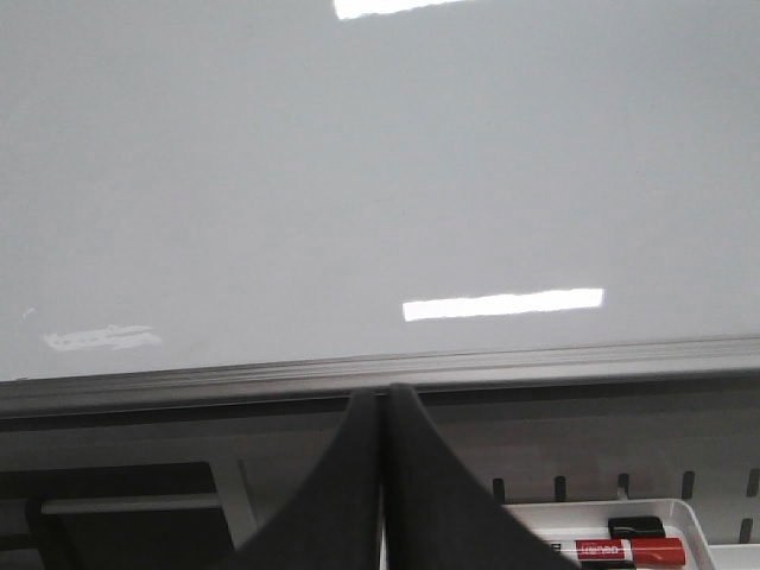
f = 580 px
Move the end effector until it points at the marker @ <639, 551> — how far in each direction, sideways and vertical in inches? Round it. Tell me briefly.
Correction is 6 in to the right and 9 in down.
The marker @ <639, 551>: how far in front of the fingers, along the direction the hand points in inches? Round it. Tell me briefly.
Approximately 7 in.
